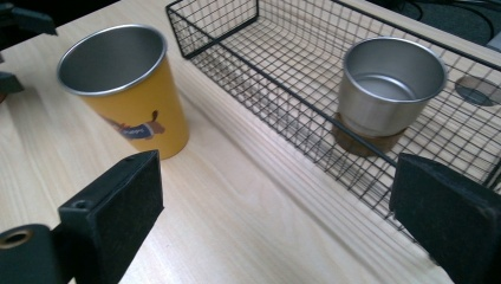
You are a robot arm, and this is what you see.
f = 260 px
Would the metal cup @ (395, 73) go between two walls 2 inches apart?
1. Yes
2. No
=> 2. No
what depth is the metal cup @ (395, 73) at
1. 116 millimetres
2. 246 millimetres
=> 2. 246 millimetres
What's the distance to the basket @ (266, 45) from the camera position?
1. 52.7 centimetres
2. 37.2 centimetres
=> 2. 37.2 centimetres
